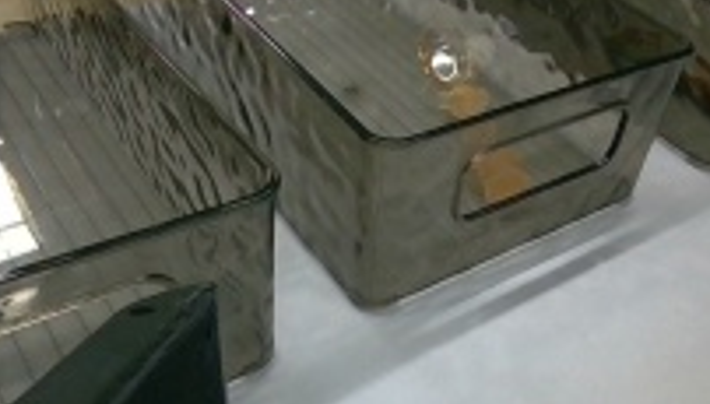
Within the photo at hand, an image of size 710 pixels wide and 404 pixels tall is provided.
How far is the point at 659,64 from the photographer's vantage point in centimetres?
28.2

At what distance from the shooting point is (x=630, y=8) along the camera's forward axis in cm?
31.4

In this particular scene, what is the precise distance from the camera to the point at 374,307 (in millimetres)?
280

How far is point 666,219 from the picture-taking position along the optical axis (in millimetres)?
330

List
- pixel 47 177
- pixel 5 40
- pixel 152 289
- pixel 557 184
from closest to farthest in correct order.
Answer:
pixel 152 289 → pixel 557 184 → pixel 47 177 → pixel 5 40

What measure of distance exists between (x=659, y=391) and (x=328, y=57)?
0.245 meters

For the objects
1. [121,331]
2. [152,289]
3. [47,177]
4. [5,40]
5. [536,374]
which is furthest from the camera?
[5,40]

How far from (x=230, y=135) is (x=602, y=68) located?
18.3cm

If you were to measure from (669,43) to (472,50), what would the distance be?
0.133 metres

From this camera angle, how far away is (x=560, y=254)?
30.8 centimetres

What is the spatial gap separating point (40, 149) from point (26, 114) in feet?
0.089

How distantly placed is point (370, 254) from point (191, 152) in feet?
0.226

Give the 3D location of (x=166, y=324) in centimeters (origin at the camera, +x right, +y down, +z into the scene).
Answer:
(-2.1, 1.4, 8.8)

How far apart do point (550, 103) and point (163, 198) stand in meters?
0.155

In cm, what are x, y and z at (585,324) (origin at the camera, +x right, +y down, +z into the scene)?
(8.7, 4.6, 27.9)

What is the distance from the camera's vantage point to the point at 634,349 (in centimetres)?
26.9

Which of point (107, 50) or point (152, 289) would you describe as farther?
point (107, 50)

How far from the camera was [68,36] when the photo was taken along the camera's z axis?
1.191 ft

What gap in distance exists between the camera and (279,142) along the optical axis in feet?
0.960

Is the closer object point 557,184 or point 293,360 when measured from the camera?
point 293,360

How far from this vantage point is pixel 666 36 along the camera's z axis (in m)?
0.300

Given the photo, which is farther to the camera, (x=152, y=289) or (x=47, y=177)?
(x=47, y=177)

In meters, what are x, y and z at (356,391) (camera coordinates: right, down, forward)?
(0.001, 0.063, 0.252)
